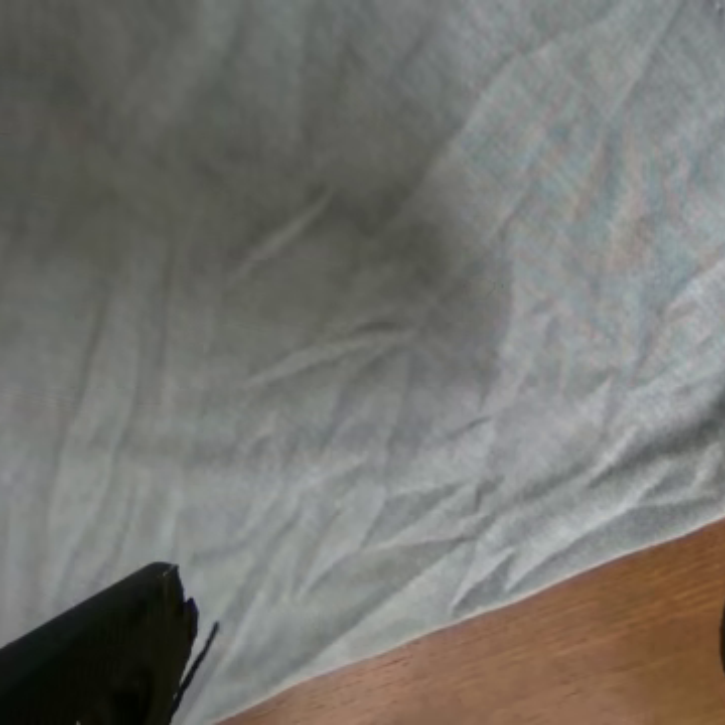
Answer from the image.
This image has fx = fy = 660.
| distance, fingertips to the fabric seen at x=355, y=303 | 7.8 cm |
